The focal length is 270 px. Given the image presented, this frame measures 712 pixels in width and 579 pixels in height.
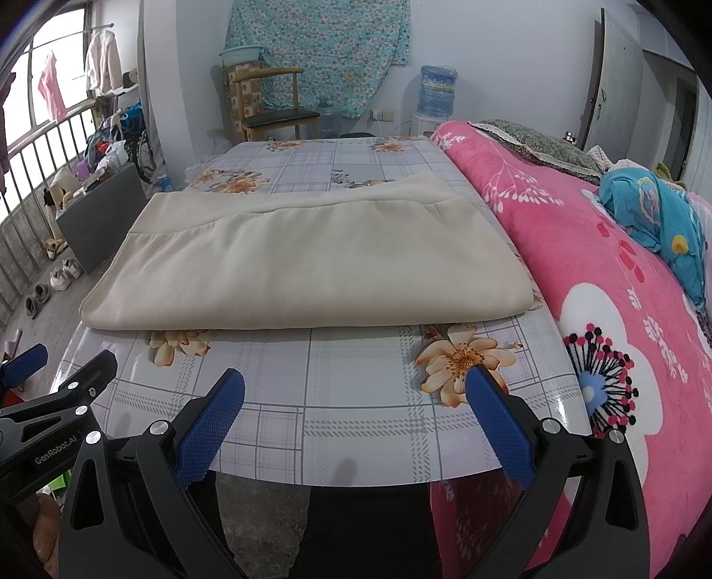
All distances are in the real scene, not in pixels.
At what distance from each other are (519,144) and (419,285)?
641 millimetres

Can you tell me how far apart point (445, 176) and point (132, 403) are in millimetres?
588

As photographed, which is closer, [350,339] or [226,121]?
[350,339]

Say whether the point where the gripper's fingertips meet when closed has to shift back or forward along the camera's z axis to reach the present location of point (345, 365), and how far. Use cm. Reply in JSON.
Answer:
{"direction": "forward", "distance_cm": 9.3}

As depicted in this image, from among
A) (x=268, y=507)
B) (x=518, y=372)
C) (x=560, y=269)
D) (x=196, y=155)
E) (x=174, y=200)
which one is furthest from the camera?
(x=196, y=155)

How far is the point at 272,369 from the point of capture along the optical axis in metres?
0.217

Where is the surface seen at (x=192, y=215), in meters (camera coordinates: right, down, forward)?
(-0.212, -0.104, 0.308)

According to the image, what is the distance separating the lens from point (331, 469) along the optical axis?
0.536 feet

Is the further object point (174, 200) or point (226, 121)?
point (226, 121)

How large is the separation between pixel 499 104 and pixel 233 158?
198.5 cm

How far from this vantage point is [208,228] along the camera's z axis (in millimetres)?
285

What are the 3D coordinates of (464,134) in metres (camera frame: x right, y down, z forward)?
(0.317, -0.456, 0.637)

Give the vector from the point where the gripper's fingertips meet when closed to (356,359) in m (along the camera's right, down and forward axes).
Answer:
(0.002, 0.018, 0.097)

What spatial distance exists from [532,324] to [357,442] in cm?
19.8

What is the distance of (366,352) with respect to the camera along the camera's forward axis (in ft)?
0.758

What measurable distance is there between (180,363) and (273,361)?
9.3 cm

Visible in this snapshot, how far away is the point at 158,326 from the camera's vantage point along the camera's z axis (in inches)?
8.63

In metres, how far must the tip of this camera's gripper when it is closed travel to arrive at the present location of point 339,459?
0.090

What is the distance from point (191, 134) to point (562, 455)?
196.9 centimetres

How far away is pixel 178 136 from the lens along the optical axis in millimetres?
1282

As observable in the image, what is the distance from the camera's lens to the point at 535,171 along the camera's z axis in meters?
0.500

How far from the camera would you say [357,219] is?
0.934 ft

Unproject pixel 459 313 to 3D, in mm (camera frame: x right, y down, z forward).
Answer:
(96, 17, 234)

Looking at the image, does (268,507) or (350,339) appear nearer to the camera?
(350,339)

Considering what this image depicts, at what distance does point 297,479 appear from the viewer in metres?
0.157

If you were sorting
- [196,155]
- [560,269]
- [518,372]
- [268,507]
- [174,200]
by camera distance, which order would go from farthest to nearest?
[196,155] > [268,507] > [174,200] > [560,269] > [518,372]

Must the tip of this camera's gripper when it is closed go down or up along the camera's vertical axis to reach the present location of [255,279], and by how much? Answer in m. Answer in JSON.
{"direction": "up", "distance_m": 0.050}
